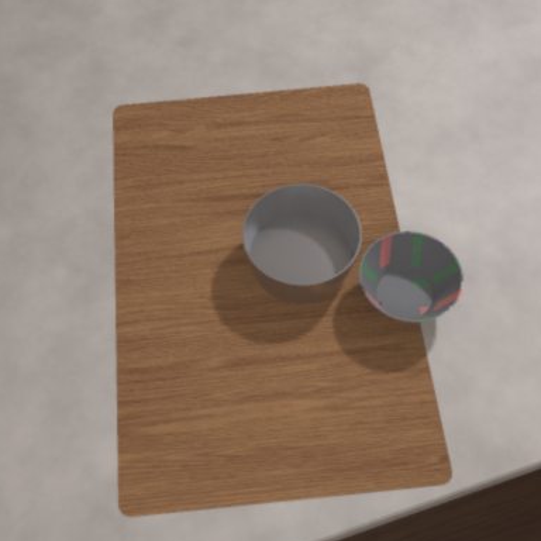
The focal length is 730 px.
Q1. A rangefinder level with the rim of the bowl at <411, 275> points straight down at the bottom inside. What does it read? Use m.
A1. 0.033

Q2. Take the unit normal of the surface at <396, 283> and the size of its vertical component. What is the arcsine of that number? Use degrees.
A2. 90

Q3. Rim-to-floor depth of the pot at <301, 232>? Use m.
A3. 0.035

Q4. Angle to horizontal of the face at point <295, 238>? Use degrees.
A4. 0

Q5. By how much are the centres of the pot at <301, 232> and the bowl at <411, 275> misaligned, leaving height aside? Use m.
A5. 0.097

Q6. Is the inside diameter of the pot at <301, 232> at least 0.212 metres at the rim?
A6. nope

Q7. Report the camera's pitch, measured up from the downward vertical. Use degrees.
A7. 29

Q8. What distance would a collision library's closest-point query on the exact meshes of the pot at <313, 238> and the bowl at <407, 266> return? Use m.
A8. 0.005

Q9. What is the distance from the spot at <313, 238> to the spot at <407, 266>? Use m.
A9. 0.087

